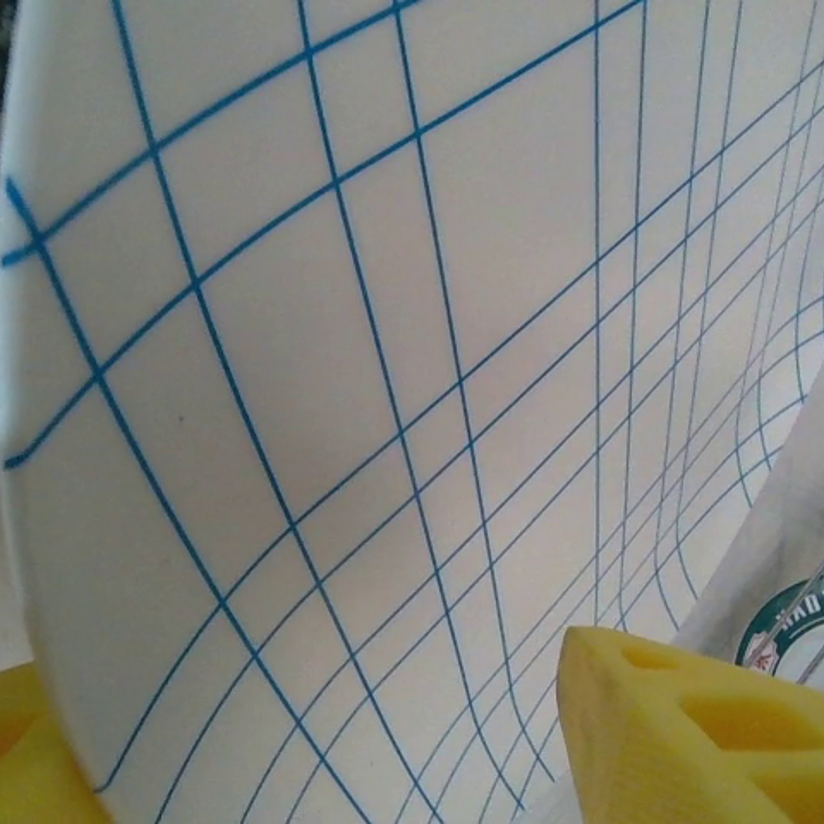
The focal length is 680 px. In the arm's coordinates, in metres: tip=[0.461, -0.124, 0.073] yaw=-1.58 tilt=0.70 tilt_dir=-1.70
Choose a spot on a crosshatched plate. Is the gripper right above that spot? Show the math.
Crosshatched plate: at (416, 318)
Where the gripper would land: (306, 605)
Error right in the image: about 0.025 m
Error up in the image: about 0.039 m
Image right, in the arm's axes = (cos(yaw), sin(yaw)) = (cos(-1.58), sin(-1.58)) = (-0.009, -1.000)
Image up, in the arm's axes = (-sin(yaw), cos(yaw)) = (1.000, -0.009)
Move = error right * image right + error up * image up = 0.025 * (-0.009, -1.000) + 0.039 * (1.000, -0.009) = (0.039, -0.025) m
Goal = tip + move = (0.461, -0.124) + (0.039, -0.025) = (0.500, -0.149) m
Distance to move = sqrt(0.039^2 + (-0.025)^2) = 0.046 m
Lined up (within 0.02 m)? 0.046 >= 0.02, so no
